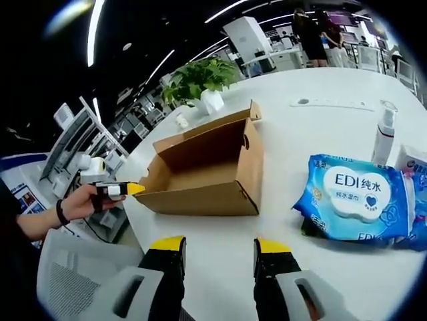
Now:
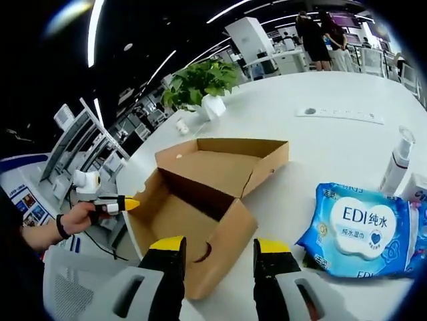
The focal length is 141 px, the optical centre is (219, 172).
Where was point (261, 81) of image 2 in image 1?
[258, 78]
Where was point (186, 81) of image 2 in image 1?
[186, 77]
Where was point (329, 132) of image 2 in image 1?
[321, 118]
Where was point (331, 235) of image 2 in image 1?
[326, 199]
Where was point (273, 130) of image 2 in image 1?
[269, 119]
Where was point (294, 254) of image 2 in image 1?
[292, 224]
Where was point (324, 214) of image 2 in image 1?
[317, 181]
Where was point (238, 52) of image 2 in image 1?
[236, 51]
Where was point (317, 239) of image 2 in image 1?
[312, 200]
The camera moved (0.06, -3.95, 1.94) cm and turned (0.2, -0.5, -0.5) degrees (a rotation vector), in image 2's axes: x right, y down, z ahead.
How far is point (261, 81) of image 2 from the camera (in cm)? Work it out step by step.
Match in image 1: (258, 78)
Lens distortion: too large to triangulate
Estimated depth ≈ 82.6 cm
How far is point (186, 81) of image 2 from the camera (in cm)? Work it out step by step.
Match in image 1: (186, 77)
Lens distortion: too large to triangulate
Estimated depth ≈ 49.2 cm
